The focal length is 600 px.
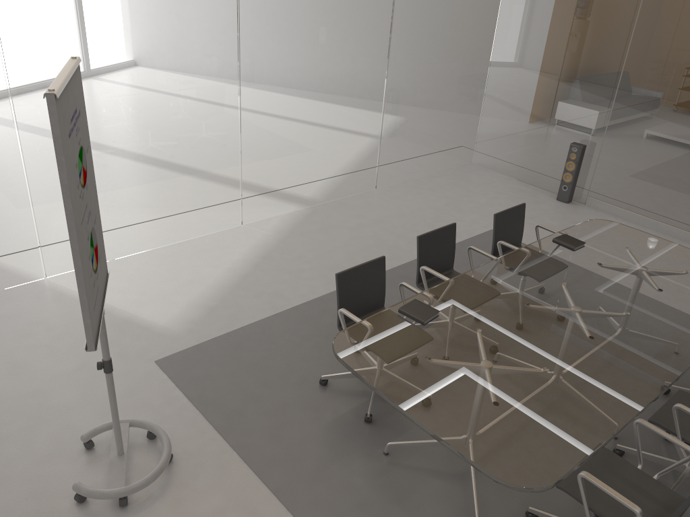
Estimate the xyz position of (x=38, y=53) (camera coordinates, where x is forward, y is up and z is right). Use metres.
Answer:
(4.20, 1.44, -2.16)

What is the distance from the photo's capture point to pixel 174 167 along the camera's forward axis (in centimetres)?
526

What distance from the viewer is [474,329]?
11.0 feet

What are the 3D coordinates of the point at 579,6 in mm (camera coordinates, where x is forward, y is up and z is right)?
(6607, 2790, 2589)

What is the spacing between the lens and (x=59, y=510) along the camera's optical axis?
117 inches

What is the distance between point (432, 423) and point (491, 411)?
301mm

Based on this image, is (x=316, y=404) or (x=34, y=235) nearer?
(x=316, y=404)

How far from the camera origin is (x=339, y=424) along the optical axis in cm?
364

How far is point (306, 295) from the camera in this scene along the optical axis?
4.93 metres

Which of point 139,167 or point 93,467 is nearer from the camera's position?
point 93,467

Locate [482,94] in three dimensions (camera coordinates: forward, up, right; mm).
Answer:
(7824, 2148, 1804)

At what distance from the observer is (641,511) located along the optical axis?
2426 millimetres

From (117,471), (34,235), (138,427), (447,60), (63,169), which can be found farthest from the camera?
(447,60)

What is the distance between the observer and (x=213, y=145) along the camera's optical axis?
17.9ft

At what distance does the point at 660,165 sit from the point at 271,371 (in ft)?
16.0

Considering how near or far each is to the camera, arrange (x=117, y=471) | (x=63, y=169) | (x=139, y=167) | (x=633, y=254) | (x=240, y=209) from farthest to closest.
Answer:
(x=240, y=209)
(x=139, y=167)
(x=633, y=254)
(x=117, y=471)
(x=63, y=169)

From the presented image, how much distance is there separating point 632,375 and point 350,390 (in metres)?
1.69

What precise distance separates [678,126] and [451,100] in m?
2.55

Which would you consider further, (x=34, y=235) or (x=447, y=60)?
(x=447, y=60)

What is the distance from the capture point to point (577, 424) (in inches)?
108

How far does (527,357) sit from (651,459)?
1.07m

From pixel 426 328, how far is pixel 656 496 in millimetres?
1344

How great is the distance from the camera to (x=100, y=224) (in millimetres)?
2887
